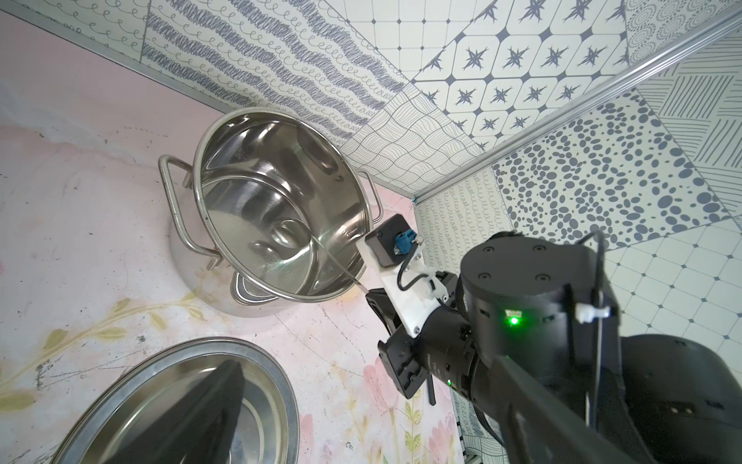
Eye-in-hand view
The pot lid near (155, 385) sits on which side of the fingers, left or right? -> Left.
What is the projected distance from the fingertips to the pot lid near (155, 385) along the approach direction? -> 135 mm.
To have my jaws aim straight at the pot lid near (155, 385), which way in my camera view: up or down? -> Down.
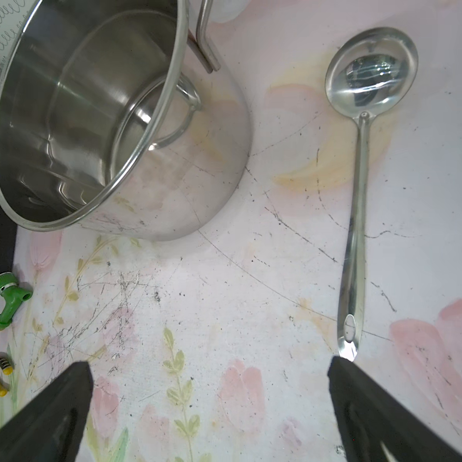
The spoon sits on which side of the fingers, left or right? -> Right.
What is the projected distance from the fingertips to the steel pot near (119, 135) along the approach direction? -> 388 mm.
To have my jaws aim straight at the spoon, which way in my camera view: up or down? -> Up.
